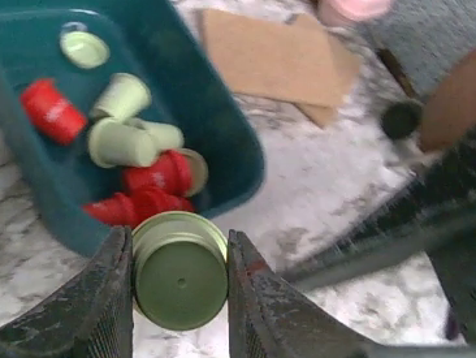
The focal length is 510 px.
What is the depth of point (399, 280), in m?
0.47
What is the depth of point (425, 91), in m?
0.69
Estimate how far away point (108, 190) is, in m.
0.37
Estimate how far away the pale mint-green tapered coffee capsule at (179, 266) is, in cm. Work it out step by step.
Actual size ~ 3.3 cm
Edges: (178, 211), (181, 330)
Size in pixels = sqrt((181 - 178)**2 + (330 - 211)**2) = 119 px
Depth = focal length * actual size / size in pixels = 510 * 3.3 / 119 = 14.1 cm
